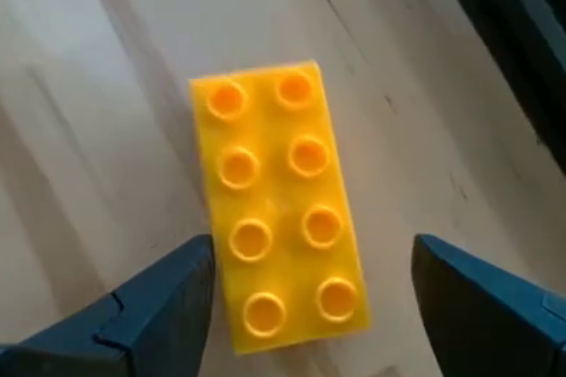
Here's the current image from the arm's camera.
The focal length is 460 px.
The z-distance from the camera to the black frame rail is 12.6 cm.
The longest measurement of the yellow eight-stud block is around 6.1 cm.
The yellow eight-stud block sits 10.1 cm from the camera.
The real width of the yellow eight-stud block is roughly 3.0 cm.
